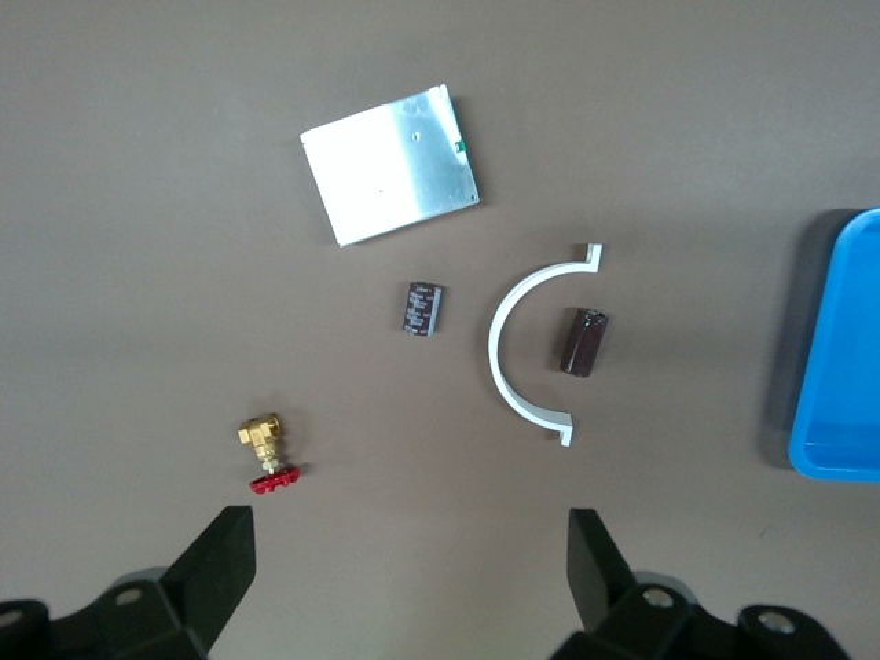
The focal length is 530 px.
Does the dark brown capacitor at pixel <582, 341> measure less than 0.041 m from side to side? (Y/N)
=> Y
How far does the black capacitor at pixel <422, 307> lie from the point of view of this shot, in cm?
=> approximately 49.2 cm
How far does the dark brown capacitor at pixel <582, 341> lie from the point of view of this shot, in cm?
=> approximately 49.7 cm
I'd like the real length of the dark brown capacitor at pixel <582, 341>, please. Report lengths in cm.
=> approximately 6.3 cm
